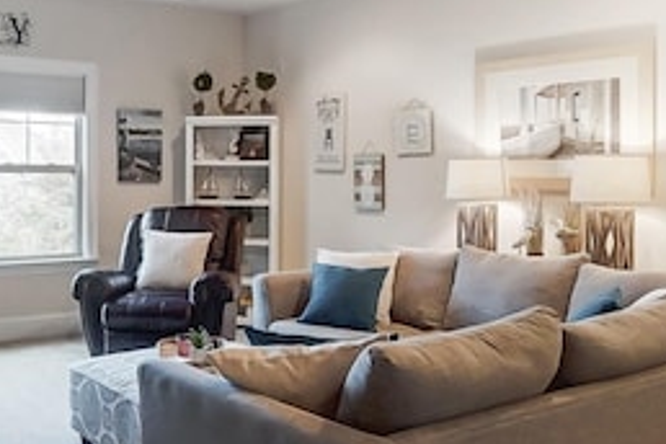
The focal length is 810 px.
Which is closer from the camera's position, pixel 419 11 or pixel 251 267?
pixel 419 11

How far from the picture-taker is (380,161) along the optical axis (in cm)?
606

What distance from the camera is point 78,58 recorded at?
616 cm

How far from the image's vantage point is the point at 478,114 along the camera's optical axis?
5.41 m

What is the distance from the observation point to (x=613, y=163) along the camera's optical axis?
439 cm

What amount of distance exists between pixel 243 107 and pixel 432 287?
280 cm

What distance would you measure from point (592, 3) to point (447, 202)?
1.52m

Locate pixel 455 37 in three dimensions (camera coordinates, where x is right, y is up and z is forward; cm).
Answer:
(78, 123, 556)

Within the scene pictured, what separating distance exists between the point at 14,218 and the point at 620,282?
423cm

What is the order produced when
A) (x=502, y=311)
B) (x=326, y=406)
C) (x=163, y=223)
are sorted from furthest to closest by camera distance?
(x=163, y=223), (x=502, y=311), (x=326, y=406)

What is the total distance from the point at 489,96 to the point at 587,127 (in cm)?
70

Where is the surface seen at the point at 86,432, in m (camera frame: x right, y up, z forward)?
(-1.11, -0.95, 3.55)

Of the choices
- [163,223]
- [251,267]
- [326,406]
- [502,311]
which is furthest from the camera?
[251,267]

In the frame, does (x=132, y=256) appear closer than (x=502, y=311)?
No

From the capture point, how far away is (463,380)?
2.03m

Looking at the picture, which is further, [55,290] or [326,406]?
[55,290]

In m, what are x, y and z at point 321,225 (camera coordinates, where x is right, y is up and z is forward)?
(-0.12, -0.03, 6.57)

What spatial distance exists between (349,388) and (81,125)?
489 centimetres

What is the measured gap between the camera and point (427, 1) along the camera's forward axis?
18.8 ft

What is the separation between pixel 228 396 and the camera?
2.14 meters

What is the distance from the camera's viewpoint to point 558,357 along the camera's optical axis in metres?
2.32

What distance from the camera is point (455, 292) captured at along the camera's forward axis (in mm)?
4698

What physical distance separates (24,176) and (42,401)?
2.25 meters
